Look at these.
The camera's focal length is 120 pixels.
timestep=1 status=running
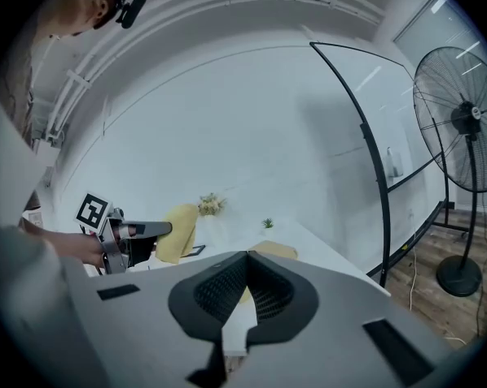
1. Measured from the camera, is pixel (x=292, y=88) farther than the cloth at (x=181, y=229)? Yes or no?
Yes
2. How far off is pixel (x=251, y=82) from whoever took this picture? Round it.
71 centimeters
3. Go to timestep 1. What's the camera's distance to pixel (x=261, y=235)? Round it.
67 centimeters
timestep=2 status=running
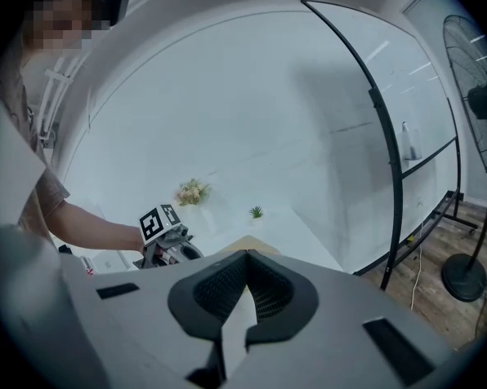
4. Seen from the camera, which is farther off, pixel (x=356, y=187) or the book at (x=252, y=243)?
Pixel (x=356, y=187)
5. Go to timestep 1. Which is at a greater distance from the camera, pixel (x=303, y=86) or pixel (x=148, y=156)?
Pixel (x=148, y=156)
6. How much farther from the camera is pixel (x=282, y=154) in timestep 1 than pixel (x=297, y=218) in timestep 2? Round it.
20 centimeters
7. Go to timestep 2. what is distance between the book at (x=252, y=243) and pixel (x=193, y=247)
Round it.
17 centimeters
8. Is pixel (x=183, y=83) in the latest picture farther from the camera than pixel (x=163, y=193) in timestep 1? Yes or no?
No
